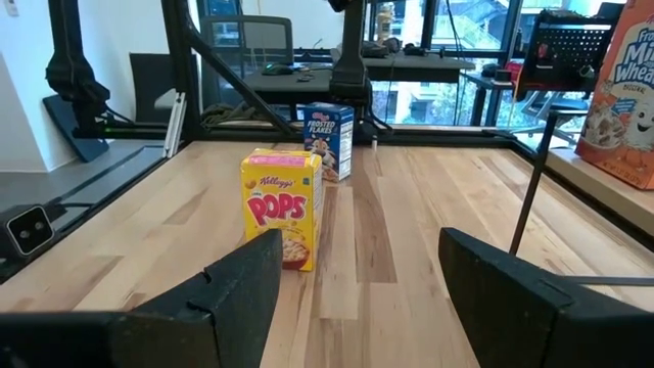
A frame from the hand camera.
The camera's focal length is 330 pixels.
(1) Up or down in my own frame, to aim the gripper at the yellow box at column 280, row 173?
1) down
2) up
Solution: 1)
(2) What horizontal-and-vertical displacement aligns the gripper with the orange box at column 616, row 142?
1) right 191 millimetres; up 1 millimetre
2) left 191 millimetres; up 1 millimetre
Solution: 1)
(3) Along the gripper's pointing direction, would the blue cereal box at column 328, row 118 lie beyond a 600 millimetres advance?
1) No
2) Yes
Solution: 1)
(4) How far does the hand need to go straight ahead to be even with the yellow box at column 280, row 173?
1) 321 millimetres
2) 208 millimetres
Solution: 2)
